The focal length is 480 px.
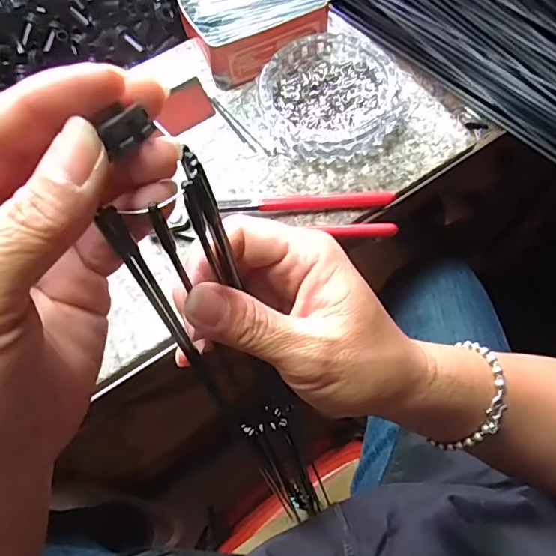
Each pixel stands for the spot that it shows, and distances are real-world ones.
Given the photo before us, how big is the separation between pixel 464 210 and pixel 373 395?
3.105ft

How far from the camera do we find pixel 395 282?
1.960ft

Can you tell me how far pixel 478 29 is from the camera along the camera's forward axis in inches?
18.41

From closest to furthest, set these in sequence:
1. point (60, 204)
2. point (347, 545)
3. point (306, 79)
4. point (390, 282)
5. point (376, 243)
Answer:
1. point (60, 204)
2. point (347, 545)
3. point (306, 79)
4. point (390, 282)
5. point (376, 243)

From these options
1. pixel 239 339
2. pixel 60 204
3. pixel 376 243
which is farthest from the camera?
pixel 376 243

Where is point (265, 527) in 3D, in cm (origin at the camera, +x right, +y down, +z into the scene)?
(-1.5, 29.7, 57.5)

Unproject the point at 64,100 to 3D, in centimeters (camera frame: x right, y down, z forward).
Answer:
(-5.5, -4.6, 12.5)

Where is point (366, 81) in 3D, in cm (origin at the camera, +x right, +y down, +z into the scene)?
(7.9, -17.6, 43.3)

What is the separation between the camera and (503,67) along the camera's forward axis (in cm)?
45.5

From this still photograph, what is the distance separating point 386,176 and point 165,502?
26.90 inches

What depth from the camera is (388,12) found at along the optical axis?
0.486 meters

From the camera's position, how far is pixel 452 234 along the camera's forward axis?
3.600ft

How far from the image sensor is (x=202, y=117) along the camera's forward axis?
0.447 meters

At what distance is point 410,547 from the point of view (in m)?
0.339

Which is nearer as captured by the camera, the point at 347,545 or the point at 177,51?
the point at 347,545

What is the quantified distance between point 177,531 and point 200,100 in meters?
0.716

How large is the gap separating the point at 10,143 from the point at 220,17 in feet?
1.152

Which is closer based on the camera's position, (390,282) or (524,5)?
(524,5)

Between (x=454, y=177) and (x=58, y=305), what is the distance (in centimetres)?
99.9

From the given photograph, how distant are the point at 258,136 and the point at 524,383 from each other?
11.66 inches

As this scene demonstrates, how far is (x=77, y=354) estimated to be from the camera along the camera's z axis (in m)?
0.160

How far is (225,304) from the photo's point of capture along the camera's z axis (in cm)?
17.4

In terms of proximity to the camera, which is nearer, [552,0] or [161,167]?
[161,167]
